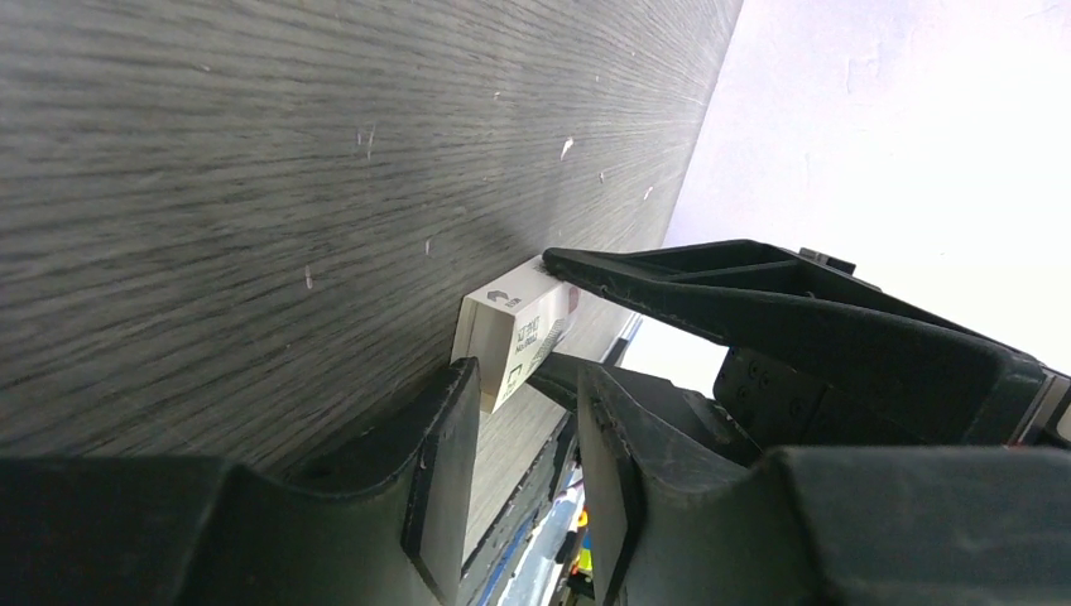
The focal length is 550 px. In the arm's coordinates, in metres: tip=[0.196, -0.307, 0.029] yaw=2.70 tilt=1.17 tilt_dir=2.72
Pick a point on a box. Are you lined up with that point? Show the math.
Box: at (518, 314)
Spot straight below the gripper: (463, 350)
Offset right in the picture ≈ 0.006 m
Offset up in the picture ≈ 0.016 m
Picture right, in the arm's axes = (cos(yaw), sin(yaw)) = (cos(2.70), sin(2.70)) = (-0.904, 0.427)
Picture up, in the arm's axes = (-sin(yaw), cos(yaw)) = (-0.427, -0.904)
Move = offset right × picture right + offset up × picture up = 0.006 × (-0.904, 0.427) + 0.016 × (-0.427, -0.904) = (-0.012, -0.012) m
New position = tip + move = (0.196, -0.307) + (-0.012, -0.012) = (0.184, -0.319) m
Length of the move = √((-0.012)² + (-0.012)²) = 0.017 m
Lined up (within 0.02 m)? 0.017 < 0.02, so yes
